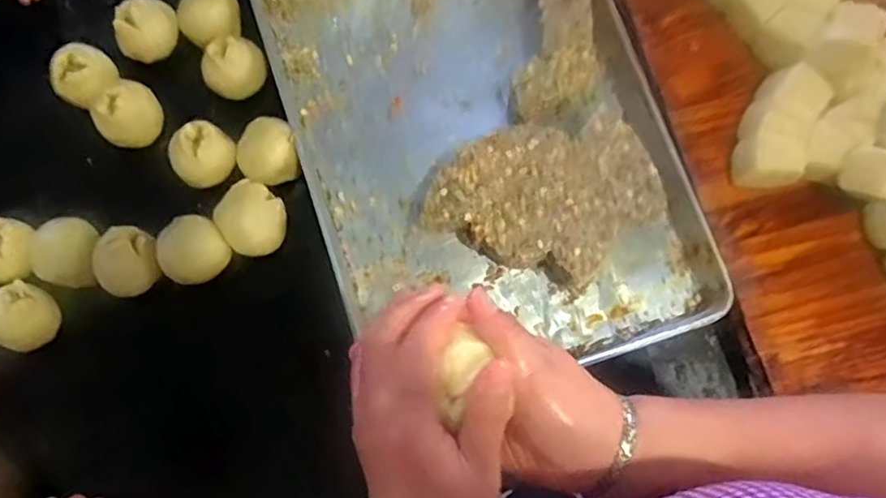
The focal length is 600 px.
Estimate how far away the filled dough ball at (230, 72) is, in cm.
71.3
